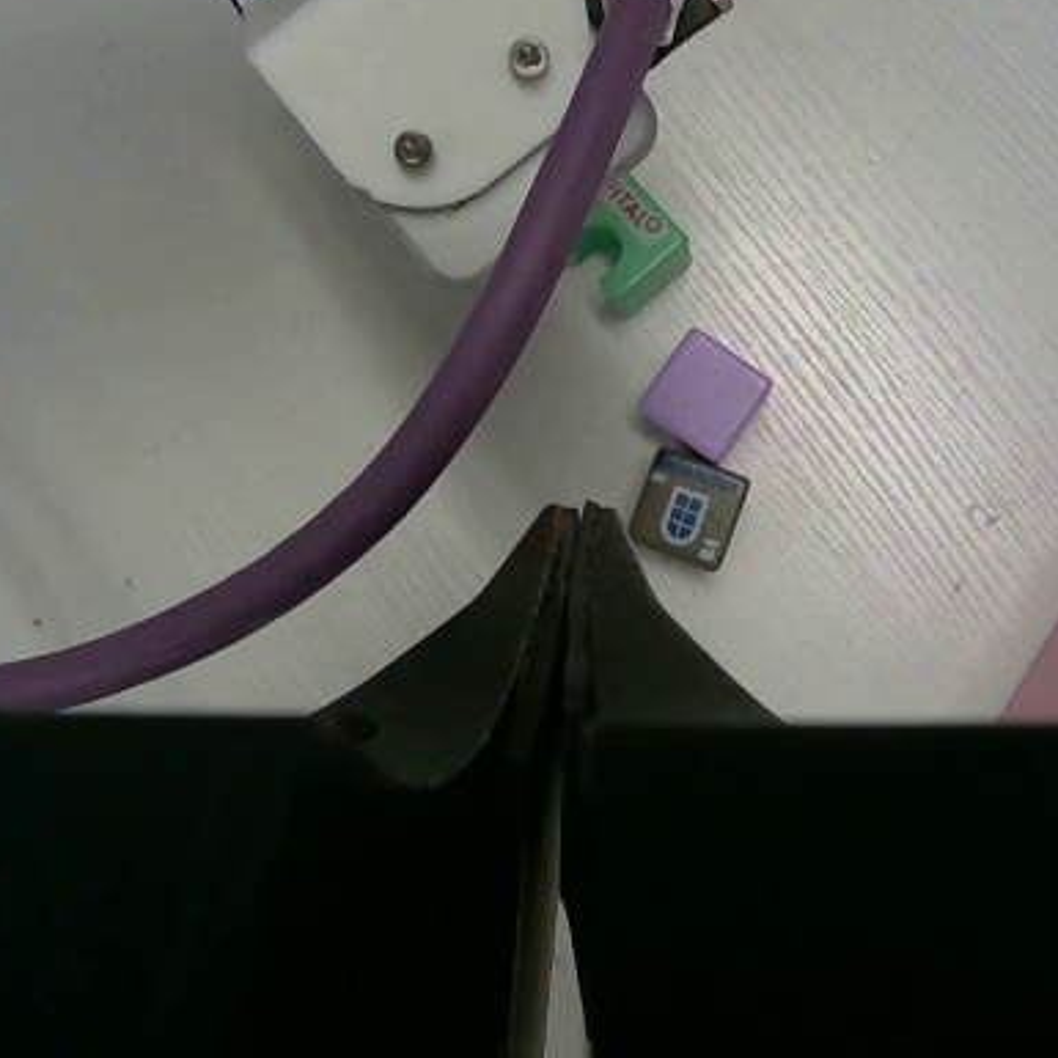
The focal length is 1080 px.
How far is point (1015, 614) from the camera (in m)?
0.332
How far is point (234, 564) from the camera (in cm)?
35.6
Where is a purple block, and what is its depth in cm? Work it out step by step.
Pixel: (702, 399)
Edge pixels: (662, 368), (747, 424)
Span in pixels = sqrt((747 - 662)^2 + (424 - 368)^2) = 102 px
True span: about 3.0 cm
Distance = focal length * true span / span in pixels = 1080 * 3.0 / 102 = 31.8 cm
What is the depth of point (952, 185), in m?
0.349
